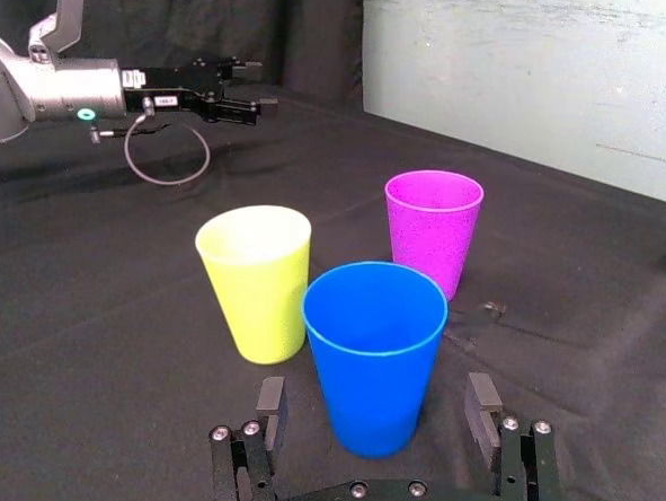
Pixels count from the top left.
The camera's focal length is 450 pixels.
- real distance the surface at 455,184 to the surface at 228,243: 16.1 centimeters
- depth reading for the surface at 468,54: 85.5 centimeters
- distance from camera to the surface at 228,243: 26.7 centimeters
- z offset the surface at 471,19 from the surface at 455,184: 51.2 centimeters
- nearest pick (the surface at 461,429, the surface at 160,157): the surface at 461,429
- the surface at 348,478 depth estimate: 21.0 centimeters
